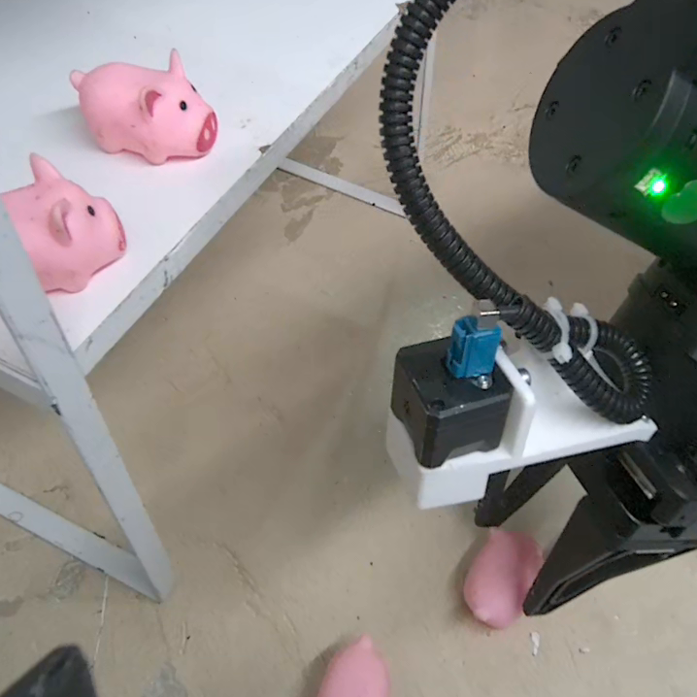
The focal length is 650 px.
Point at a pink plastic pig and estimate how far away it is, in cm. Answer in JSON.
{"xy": [151, 116], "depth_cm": 22.9}
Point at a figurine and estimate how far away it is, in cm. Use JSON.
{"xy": [508, 565], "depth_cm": 31.4}
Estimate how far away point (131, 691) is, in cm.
28.3
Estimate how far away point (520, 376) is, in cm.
20.9
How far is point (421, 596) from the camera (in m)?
0.32
